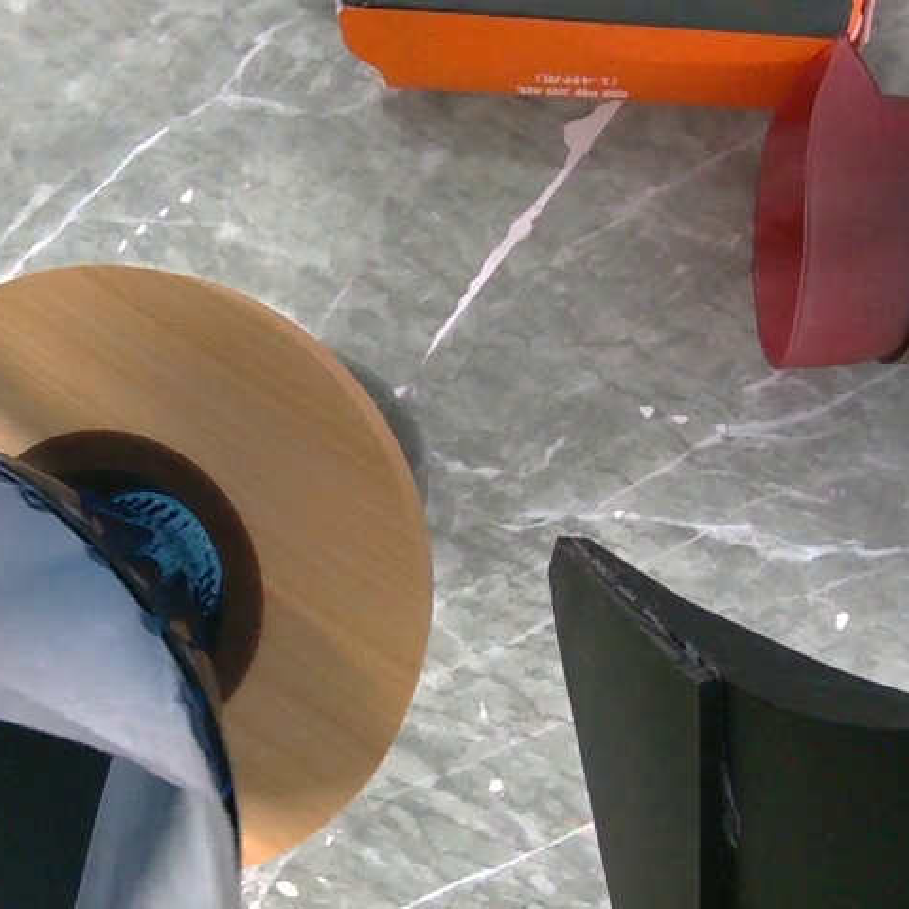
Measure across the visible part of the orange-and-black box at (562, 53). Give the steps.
Actual size: about 12.2 cm
Endpoints: (355, 53), (819, 53)
Size in the image = 819 - 355 = 464 px
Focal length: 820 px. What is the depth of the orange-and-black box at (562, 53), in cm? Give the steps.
Distance = focal length * actual size / size in the image = 820 * 12.2 / 464 = 21.6 cm
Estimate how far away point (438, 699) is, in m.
0.30
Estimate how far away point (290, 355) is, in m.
0.14
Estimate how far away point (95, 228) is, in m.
0.30
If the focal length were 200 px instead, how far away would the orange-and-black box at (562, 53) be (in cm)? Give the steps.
Distance = focal length * actual size / size in the image = 200 * 12.2 / 464 = 5.3 cm
